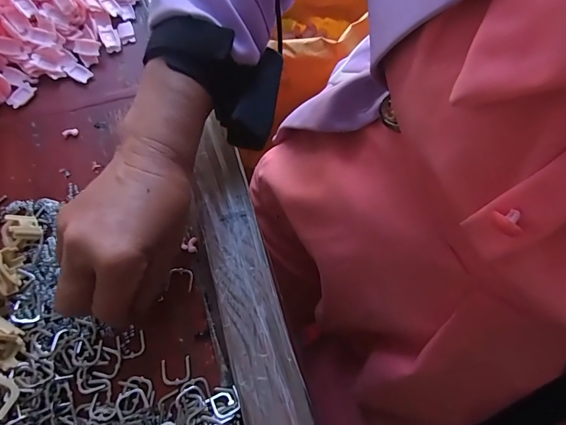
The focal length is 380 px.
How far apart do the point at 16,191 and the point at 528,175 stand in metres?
0.338

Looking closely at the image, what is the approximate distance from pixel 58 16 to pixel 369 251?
1.092ft

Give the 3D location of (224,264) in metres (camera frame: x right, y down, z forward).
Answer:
(-0.041, 0.037, 0.264)

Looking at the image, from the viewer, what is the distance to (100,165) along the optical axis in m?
0.306

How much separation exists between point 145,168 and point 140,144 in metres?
0.016

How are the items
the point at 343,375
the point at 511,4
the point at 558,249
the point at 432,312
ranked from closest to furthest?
the point at 511,4 < the point at 558,249 < the point at 432,312 < the point at 343,375

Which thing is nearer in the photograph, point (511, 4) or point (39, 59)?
point (511, 4)

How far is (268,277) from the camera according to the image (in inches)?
10.36

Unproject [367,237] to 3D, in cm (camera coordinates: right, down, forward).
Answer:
(6.5, 1.9, 29.5)

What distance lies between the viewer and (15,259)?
0.882ft

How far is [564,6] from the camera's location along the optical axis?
12.1 centimetres

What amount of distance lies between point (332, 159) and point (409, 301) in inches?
5.06

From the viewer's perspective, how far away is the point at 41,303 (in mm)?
262

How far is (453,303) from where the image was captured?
0.874 feet

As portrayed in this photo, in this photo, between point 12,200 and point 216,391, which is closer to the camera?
point 216,391

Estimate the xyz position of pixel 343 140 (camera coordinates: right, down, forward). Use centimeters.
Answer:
(5.0, -5.9, 31.4)

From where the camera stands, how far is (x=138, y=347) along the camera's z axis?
258 millimetres

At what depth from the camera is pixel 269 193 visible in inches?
15.36

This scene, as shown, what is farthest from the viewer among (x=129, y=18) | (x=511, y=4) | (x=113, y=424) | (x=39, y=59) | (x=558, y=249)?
(x=129, y=18)

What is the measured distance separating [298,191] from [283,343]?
0.460ft

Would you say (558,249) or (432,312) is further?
(432,312)

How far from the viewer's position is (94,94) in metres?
0.329

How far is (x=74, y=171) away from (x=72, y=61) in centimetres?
10.7
